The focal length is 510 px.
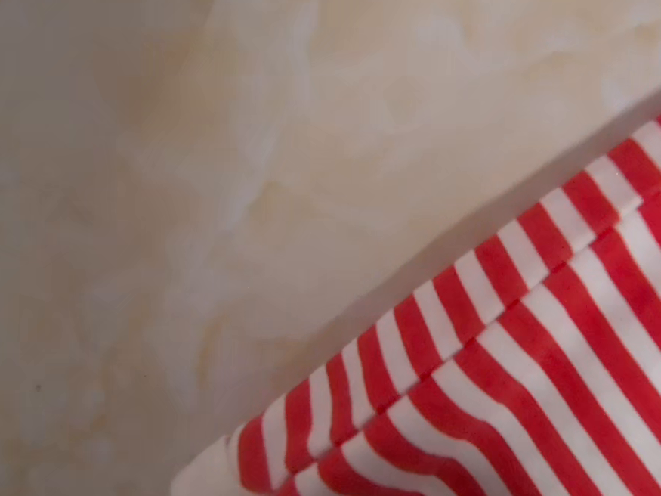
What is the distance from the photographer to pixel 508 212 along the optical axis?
0.091m

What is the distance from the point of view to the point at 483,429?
9.3 centimetres

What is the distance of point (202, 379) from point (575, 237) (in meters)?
0.084

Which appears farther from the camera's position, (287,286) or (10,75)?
(10,75)

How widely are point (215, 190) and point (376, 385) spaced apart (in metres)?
0.050

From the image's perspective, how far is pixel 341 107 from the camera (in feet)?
0.332

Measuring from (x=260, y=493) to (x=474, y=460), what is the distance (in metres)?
0.043

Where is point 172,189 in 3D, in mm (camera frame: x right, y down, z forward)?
(-31, -11, 116)

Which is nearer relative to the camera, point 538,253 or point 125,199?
point 538,253

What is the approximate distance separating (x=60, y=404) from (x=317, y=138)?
0.279ft

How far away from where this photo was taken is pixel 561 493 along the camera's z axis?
0.090 m

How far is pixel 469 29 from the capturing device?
0.091 metres

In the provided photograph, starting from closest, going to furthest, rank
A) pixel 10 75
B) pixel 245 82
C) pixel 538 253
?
pixel 538 253, pixel 245 82, pixel 10 75

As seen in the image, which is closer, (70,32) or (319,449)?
(319,449)

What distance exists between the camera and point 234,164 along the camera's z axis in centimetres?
11.1

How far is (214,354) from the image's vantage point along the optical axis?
11.6 centimetres

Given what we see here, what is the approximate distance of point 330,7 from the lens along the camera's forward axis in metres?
0.101

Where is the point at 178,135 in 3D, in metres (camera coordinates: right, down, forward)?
(-0.030, -0.021, 0.115)

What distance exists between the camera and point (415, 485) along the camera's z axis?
98 mm

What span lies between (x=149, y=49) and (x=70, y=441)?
8.5 centimetres

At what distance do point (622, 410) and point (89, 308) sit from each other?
0.116m

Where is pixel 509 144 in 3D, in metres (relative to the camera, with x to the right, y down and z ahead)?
(0.033, -0.018, 0.090)

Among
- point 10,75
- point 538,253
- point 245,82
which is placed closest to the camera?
point 538,253
